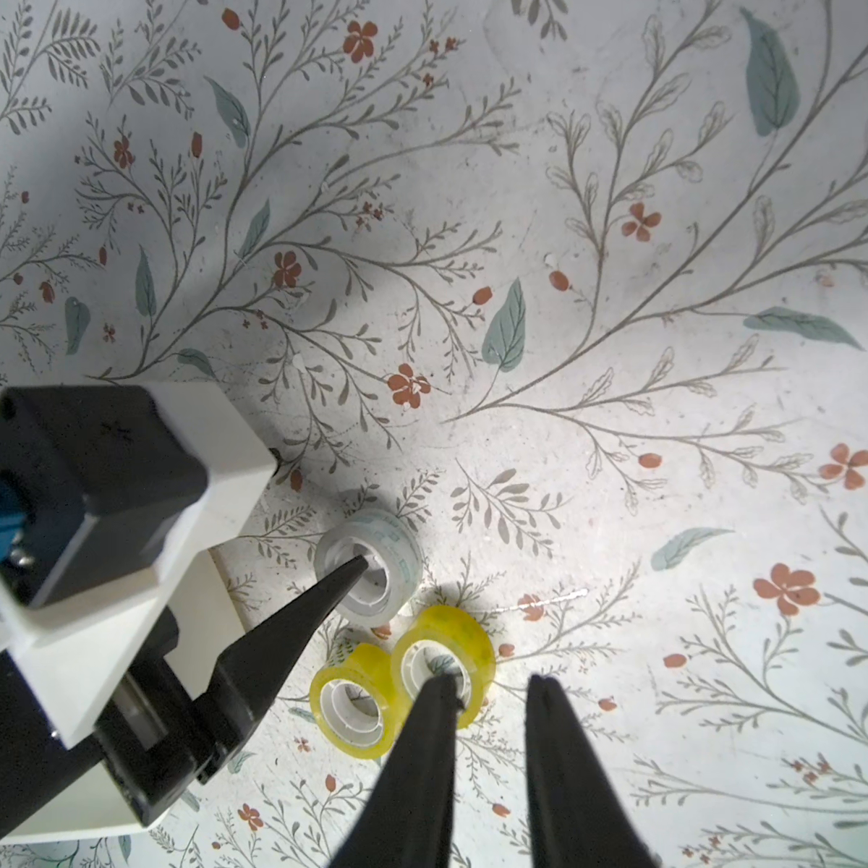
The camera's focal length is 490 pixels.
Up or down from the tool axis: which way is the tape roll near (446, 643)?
down
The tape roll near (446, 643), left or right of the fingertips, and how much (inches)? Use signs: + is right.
-1
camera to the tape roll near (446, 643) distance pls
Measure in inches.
8
